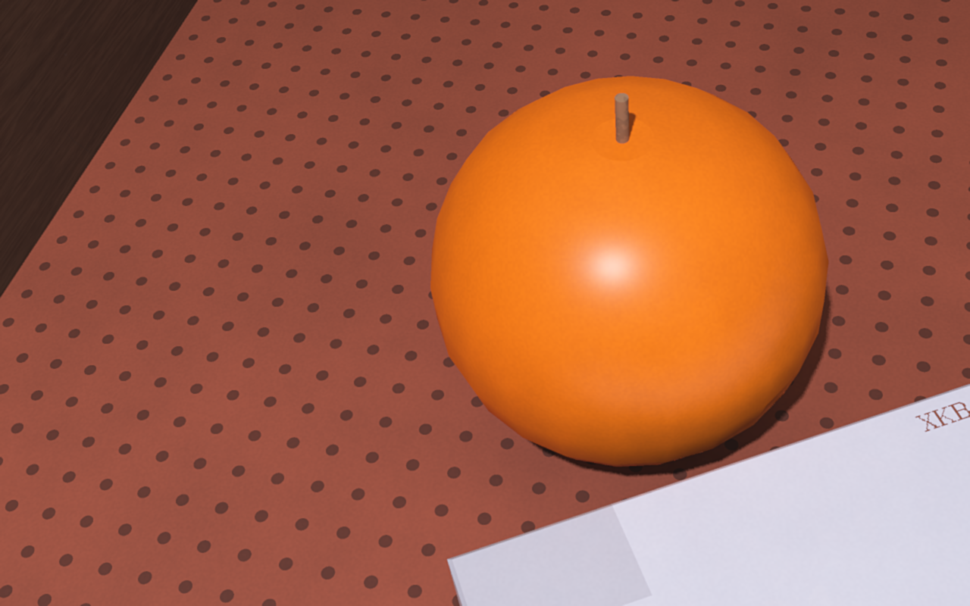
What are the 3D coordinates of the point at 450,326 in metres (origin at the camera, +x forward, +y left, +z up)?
(0.239, 0.007, -0.005)

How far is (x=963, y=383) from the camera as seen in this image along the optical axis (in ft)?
0.89

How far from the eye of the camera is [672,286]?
21.4 cm

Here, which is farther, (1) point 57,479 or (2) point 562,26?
(2) point 562,26

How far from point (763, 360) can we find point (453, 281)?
6.1 cm

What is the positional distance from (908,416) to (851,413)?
4.6cm

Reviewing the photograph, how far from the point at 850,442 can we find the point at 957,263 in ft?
0.31

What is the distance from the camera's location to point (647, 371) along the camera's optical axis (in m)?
0.22

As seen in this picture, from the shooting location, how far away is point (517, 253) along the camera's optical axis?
0.22m

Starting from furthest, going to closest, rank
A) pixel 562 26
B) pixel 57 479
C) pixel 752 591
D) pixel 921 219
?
pixel 562 26
pixel 921 219
pixel 57 479
pixel 752 591

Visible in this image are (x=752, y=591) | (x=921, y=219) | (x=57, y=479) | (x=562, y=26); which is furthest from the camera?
(x=562, y=26)

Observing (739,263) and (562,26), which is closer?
(739,263)

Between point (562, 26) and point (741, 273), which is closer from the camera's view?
point (741, 273)

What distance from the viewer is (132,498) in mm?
276

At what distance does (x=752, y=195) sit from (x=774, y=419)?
70 millimetres

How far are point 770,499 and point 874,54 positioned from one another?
0.18 m

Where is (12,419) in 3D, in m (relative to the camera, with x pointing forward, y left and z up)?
(0.294, 0.116, -0.029)

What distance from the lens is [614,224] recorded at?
21.5 centimetres

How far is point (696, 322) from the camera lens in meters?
0.21

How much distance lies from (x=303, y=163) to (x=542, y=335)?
0.14m

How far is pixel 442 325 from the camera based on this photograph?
9.56 inches

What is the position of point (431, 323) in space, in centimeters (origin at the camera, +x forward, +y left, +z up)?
(29.9, 1.3, -0.5)

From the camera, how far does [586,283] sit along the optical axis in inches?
8.46
